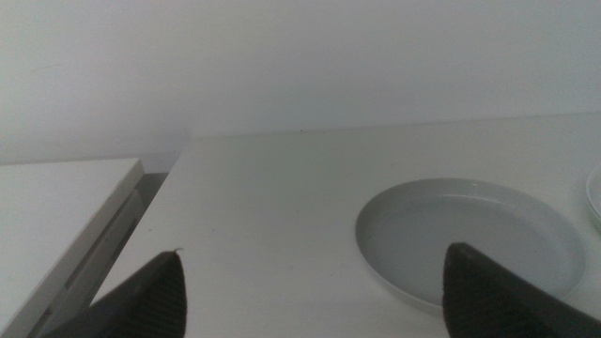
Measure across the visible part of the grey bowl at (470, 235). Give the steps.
True span: about 18.1 cm
Edges: (360, 249), (574, 230)
Apparent span = sqrt((574 - 360)^2 + (249 - 230)^2) = 215 px
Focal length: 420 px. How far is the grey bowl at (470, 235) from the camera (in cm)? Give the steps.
Depth = focal length * true span / apparent span = 420 * 18.1 / 215 = 35.4 cm
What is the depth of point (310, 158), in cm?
55.7
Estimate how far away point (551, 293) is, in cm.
31.4
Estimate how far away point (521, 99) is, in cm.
61.1
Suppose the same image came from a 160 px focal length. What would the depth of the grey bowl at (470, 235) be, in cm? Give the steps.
Depth = focal length * true span / apparent span = 160 * 18.1 / 215 = 13.5 cm
